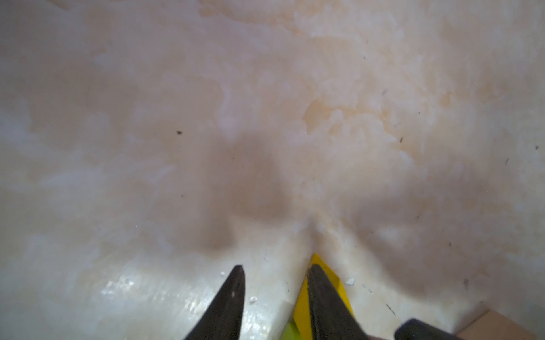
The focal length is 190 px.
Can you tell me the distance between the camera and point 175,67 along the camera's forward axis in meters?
0.10

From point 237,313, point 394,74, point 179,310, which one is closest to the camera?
point 237,313

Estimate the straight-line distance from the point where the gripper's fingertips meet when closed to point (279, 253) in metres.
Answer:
0.02

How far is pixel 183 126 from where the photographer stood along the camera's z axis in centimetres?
9.9

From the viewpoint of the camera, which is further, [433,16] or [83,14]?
[433,16]

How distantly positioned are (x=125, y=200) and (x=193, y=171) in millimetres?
34

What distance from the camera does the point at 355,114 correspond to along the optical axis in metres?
0.13

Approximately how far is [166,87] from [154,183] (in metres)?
0.05

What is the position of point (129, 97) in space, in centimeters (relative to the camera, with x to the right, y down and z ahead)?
(-6.9, -3.2, 9.1)

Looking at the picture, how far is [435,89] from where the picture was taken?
5.73 inches

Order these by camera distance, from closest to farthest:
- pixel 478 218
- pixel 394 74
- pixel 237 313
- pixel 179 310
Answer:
pixel 237 313 < pixel 179 310 < pixel 394 74 < pixel 478 218

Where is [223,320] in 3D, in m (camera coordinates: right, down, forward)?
(-0.017, 0.046, 0.062)

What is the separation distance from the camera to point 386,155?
13.7 cm

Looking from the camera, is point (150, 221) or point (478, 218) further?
point (478, 218)

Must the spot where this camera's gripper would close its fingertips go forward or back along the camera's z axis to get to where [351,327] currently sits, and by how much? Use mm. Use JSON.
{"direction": "back", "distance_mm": 36}

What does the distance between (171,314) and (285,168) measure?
9.7 cm

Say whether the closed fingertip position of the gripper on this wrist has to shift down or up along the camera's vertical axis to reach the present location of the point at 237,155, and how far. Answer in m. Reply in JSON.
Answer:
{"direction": "up", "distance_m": 0.057}

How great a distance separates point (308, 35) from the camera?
114 millimetres

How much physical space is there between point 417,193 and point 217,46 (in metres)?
0.17

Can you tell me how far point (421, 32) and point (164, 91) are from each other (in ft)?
0.58

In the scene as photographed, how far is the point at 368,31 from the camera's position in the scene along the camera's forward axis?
0.13 m

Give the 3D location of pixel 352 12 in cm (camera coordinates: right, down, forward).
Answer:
(4.9, -9.3, 12.2)

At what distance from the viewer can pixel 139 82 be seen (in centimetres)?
9.2

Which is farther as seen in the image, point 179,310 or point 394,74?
point 394,74

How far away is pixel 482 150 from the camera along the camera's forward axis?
0.543 ft

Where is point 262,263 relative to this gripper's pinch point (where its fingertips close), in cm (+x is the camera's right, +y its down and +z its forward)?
(-0.8, 0.4, 2.0)

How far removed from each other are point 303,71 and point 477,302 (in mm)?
251
